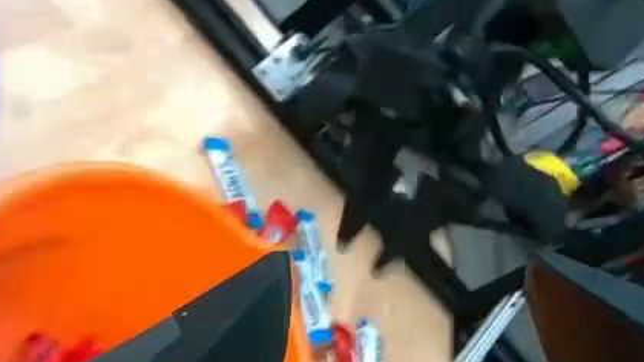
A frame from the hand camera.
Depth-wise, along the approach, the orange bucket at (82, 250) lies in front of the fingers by twelve centimetres.
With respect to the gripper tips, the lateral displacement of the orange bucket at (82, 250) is fifteen centimetres left.
